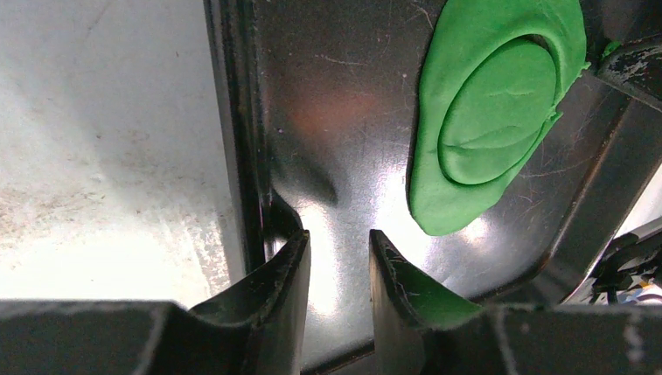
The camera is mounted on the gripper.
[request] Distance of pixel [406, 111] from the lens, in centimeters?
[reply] 13.9 cm.
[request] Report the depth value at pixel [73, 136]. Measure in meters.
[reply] 0.098 m.
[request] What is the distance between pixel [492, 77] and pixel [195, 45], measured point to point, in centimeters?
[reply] 10.6 cm.
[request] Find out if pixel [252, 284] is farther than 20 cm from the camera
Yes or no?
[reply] No.
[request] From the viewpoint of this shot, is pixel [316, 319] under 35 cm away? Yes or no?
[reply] Yes.
